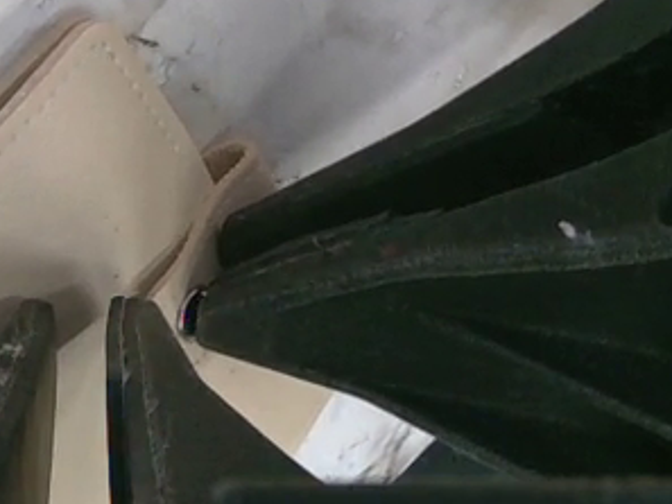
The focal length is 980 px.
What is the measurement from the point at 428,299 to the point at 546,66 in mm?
36

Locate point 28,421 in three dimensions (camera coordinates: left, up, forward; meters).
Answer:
(0.034, -0.019, 0.106)

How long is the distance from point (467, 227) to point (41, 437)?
6.1cm

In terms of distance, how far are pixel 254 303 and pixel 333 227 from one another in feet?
0.056

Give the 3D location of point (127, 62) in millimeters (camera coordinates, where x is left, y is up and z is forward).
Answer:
(32, 29, 145)

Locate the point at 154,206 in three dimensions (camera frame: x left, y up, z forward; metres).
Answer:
(0.030, 0.007, 0.157)

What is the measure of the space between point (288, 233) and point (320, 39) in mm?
50

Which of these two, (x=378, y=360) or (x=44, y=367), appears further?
(x=378, y=360)

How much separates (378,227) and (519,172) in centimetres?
2.2

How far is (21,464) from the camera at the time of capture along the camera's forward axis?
9.9cm

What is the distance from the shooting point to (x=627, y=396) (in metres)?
0.144

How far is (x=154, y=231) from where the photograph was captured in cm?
15.8

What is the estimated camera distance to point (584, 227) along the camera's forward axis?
0.404 ft

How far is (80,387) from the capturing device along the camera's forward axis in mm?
160

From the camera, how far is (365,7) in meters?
0.202

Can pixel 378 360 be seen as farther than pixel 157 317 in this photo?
Yes

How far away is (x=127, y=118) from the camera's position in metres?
0.147

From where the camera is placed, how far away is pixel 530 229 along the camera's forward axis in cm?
12.8

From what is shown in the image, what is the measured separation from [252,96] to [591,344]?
76mm

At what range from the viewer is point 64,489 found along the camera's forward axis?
0.165 m
